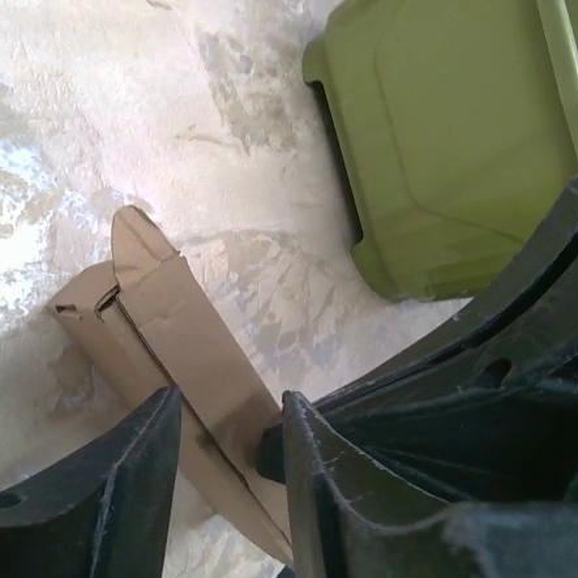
the thin brown cardboard paper box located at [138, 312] approach depth from the fingertips: 0.6 inches
fingertip-to-thin brown cardboard paper box lateral offset: Left: 1.0 inches
